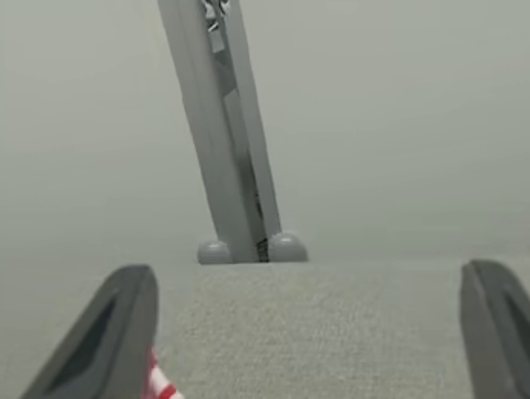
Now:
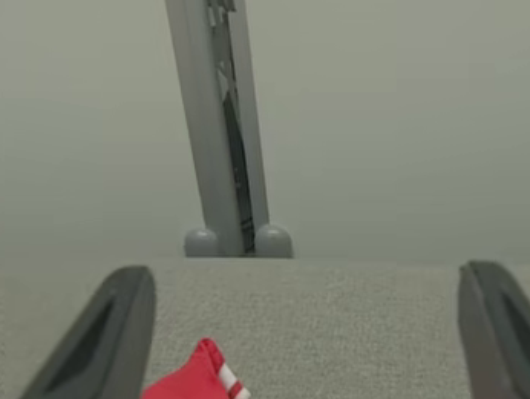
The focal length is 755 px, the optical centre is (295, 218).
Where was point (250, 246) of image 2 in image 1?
[263, 256]
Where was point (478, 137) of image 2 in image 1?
[491, 130]
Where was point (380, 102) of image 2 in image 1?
[386, 99]
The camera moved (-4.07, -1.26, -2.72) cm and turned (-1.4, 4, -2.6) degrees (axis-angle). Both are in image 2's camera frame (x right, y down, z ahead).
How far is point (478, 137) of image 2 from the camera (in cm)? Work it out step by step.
Same point in image 1: (491, 130)
Lens distortion: small
Corrected for the turn = (491, 130) rotated by (1.4, -4, 2.6) degrees = (440, 120)
Parallax in x = 440 - 478 = -38 px
Pixels from centre = 440 - 295 = 145 px
Depth = (focal length × move right - pixels from centre × move ahead) / parallax = (755 × (-4.07) - 145 × (-2.72)) / (-38) = (-3072.85 - (-394.4)) / (-38) = -2678.45 / (-38) = 70.5 cm
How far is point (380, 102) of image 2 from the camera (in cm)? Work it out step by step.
Same point in image 1: (386, 99)
Lens distortion: small
Corrected for the turn = (386, 99) rotated by (1.4, -4, 2.6) degrees = (339, 84)
Parallax in x = 339 - 380 = -41 px
Pixels from centre = 339 - 295 = 44 px
Depth = (focal length × move right - pixels from centre × move ahead) / parallax = (755 × (-4.07) - 44 × (-2.72)) / (-41) = (-3072.85 - (-119.68)) / (-41) = -2953.17 / (-41) = 72.0 cm
